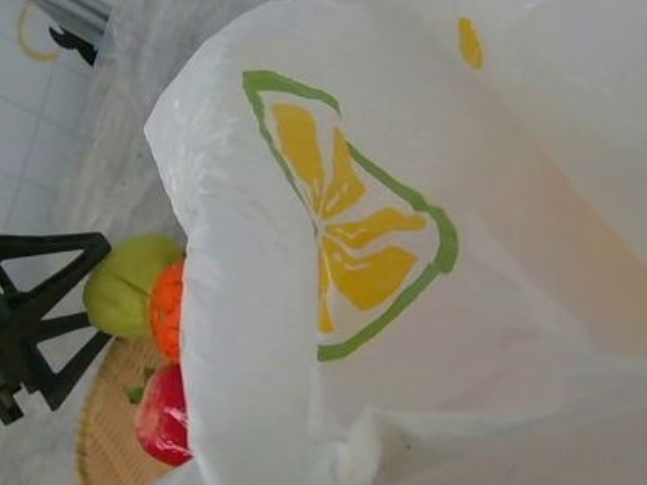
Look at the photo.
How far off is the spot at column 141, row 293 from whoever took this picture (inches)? approx. 15 inches
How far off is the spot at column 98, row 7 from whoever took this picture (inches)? approx. 33 inches
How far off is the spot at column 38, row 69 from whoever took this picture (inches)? approx. 32 inches
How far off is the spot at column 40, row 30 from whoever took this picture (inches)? approx. 33 inches
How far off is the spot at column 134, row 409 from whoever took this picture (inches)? approx. 18 inches
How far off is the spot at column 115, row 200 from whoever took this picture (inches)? approx. 25 inches
